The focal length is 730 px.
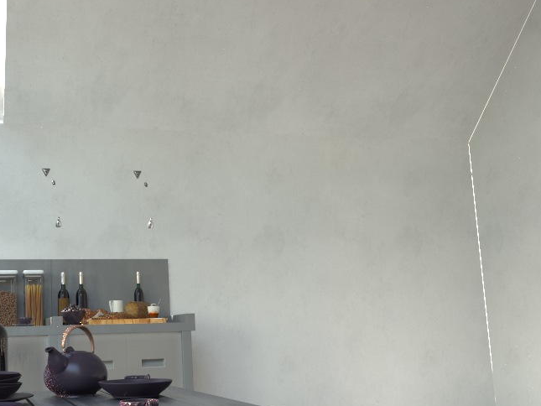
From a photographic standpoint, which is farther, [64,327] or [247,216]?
[247,216]

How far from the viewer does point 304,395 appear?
4998mm

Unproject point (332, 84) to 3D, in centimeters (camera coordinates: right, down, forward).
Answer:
(42, -81, 517)

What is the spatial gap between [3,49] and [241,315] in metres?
2.29

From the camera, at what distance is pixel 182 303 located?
4.79m

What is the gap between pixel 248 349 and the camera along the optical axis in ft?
16.1

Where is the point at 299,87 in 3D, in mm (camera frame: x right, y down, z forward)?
(193, -782, 5101)

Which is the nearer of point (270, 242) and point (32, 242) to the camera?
point (32, 242)

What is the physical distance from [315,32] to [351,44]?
29cm

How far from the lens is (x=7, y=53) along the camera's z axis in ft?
14.1

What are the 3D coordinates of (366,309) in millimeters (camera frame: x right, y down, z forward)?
(653, 754, 5294)

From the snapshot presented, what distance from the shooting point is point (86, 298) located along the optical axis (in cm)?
446

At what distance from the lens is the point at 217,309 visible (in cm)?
487

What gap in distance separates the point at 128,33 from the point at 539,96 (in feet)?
9.04

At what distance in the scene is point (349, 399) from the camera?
201 inches

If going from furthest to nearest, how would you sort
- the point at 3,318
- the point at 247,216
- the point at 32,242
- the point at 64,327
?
1. the point at 247,216
2. the point at 32,242
3. the point at 3,318
4. the point at 64,327

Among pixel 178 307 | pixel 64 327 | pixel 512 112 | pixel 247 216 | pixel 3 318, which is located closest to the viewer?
pixel 64 327

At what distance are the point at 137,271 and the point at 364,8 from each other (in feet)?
7.38

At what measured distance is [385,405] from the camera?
5.21 meters

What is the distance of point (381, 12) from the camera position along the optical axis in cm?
495

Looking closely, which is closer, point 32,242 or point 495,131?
point 32,242

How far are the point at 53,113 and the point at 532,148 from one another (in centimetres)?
321

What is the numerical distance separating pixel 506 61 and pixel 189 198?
247 cm
